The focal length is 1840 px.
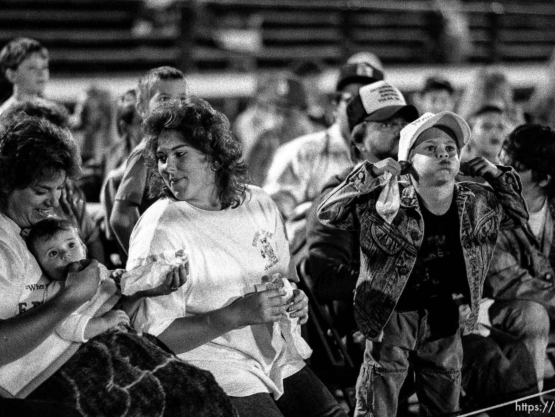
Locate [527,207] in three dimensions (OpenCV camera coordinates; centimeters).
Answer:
(90, 0, 663)

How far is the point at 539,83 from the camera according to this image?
2603 cm

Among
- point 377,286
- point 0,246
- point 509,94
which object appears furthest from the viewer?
point 509,94

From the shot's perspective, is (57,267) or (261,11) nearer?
(57,267)

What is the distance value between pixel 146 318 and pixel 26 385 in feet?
1.95

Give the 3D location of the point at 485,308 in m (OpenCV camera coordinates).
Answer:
(0.89, 0.43, 7.83)

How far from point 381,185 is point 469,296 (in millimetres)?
524

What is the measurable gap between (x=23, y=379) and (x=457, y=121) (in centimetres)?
198

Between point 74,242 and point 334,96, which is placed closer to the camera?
point 74,242

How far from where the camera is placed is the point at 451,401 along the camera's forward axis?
640cm

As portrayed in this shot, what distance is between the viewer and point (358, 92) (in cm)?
825

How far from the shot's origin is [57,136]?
5.59 metres

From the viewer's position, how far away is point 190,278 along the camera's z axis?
576 centimetres

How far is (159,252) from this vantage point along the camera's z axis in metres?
5.65

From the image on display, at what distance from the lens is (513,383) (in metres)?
7.18

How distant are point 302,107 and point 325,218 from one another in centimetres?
933

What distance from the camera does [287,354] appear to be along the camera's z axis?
6.16m

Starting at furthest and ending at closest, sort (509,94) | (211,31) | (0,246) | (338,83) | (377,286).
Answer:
(211,31)
(509,94)
(338,83)
(377,286)
(0,246)

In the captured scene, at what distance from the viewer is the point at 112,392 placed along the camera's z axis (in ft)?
16.8

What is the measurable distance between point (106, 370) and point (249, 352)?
0.82 m

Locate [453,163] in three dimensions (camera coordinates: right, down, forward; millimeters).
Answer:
(604, -153, 6288)

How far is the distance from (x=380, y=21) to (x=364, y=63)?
17.0 metres

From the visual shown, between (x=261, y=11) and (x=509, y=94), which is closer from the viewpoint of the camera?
(x=509, y=94)
